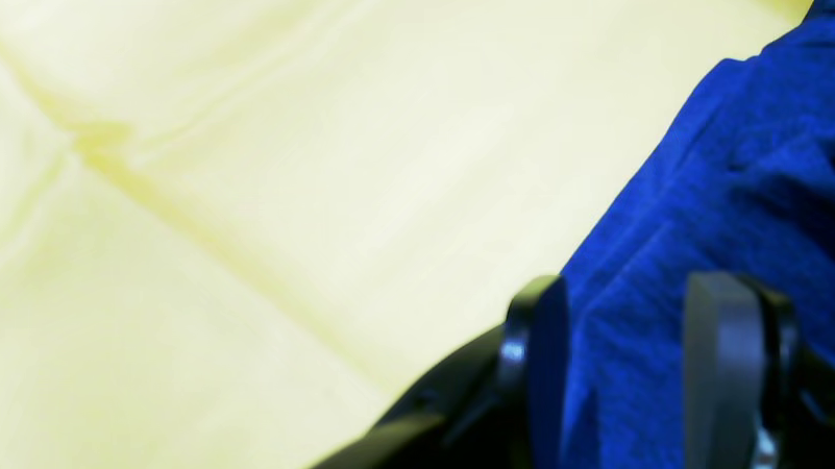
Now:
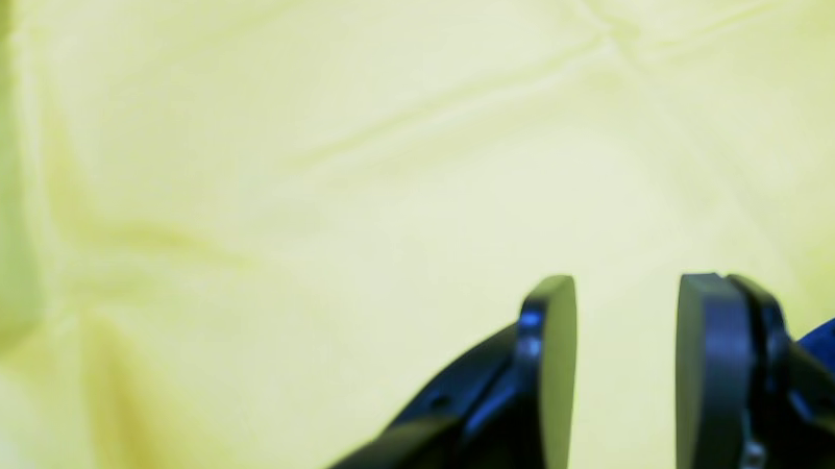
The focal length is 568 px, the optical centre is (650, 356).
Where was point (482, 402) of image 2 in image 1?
on the gripper
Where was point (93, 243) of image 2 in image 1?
out of view
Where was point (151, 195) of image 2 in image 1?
out of view
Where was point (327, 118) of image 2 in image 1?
out of view
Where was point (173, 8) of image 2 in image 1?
out of view
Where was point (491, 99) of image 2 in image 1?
out of view
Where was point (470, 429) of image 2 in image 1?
on the gripper
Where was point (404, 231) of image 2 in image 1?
out of view
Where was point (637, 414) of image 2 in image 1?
out of view
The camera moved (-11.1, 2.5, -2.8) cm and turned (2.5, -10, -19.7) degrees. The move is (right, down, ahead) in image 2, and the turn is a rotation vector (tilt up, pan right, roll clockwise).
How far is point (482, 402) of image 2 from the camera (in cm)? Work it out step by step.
Same point in image 1: it moves with the camera, so can't triangulate
Depth ≈ 8.4 cm
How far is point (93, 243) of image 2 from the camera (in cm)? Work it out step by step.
Same point in image 1: out of view, so can't triangulate
Depth ≈ 24.6 cm
